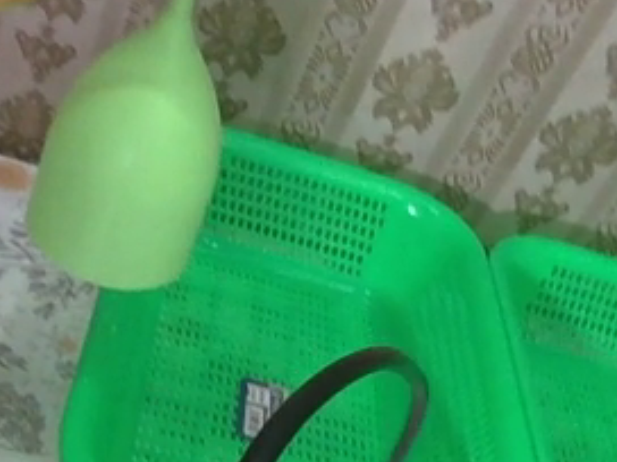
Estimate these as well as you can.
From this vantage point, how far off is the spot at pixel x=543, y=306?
29.2 inches

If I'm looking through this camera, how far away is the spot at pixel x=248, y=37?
26.7 inches

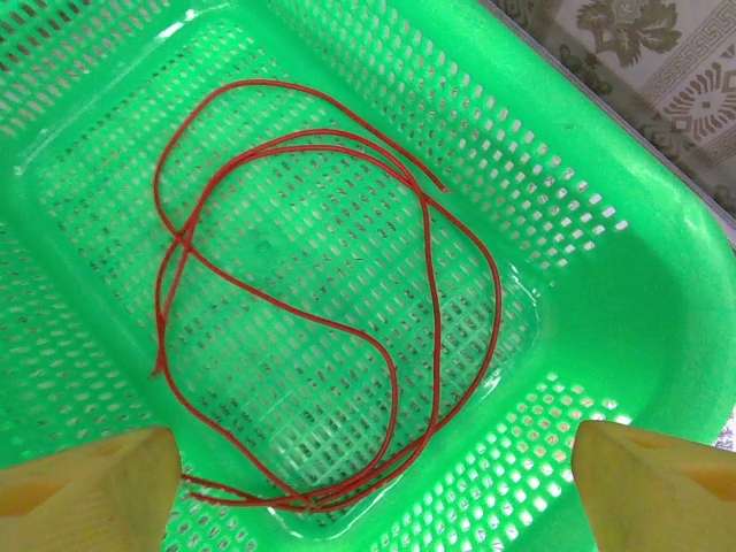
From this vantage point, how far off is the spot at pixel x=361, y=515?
9.3 inches

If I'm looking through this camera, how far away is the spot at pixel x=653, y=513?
2.7 inches

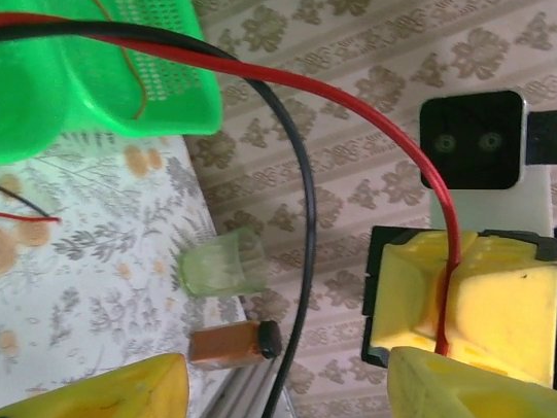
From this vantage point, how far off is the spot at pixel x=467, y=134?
6.7 inches

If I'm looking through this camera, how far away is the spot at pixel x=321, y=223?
25.0 inches

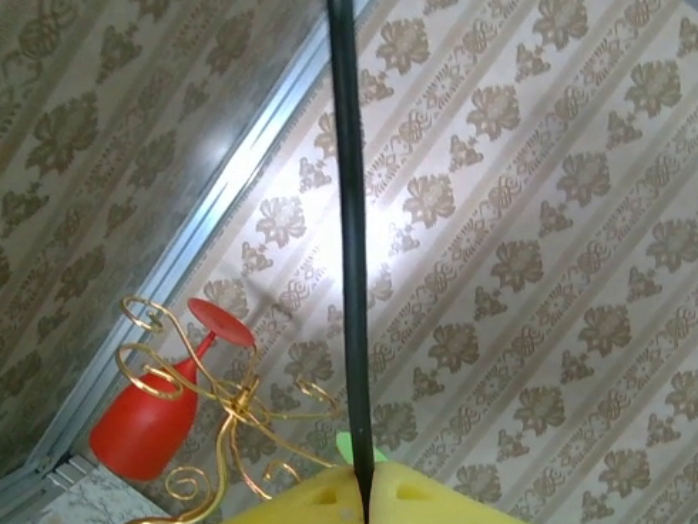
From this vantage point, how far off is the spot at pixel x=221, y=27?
19.7 inches

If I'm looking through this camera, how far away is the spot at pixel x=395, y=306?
28.7 inches

